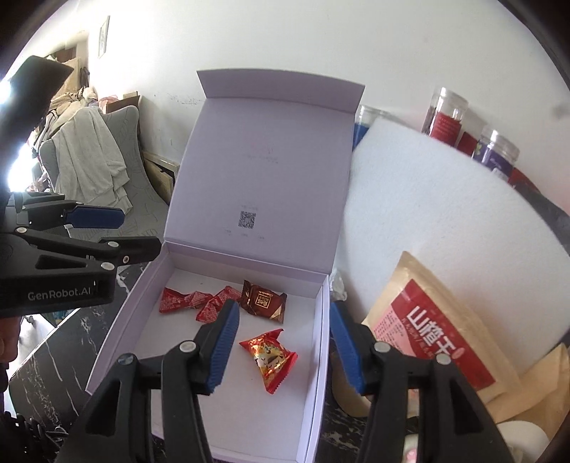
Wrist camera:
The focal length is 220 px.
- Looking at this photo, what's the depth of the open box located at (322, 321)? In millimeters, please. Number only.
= 237
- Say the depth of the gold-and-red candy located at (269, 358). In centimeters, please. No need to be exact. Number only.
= 20
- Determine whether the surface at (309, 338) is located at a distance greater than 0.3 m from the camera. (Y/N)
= N
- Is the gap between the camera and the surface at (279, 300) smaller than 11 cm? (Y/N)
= N
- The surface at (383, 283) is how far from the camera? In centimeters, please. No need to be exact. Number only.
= 21
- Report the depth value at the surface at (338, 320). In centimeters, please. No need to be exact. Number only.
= 10
